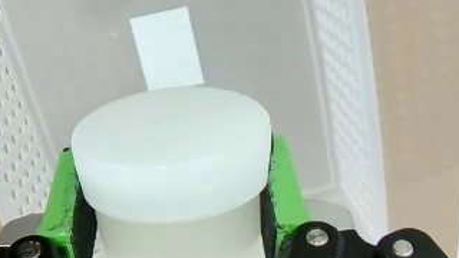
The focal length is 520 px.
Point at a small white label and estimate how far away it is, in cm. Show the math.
Pixel: (164, 37)
Opposite edges: (140, 56), (195, 44)
Span in the image = sqrt((195 - 140)^2 + (56 - 44)^2) = 56 px
Physical span: about 3.5 cm
Depth = focal length * physical span / span in the image = 520 * 3.5 / 56 = 32.5 cm
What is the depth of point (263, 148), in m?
0.130
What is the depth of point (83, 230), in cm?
12.8
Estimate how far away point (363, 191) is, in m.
0.294
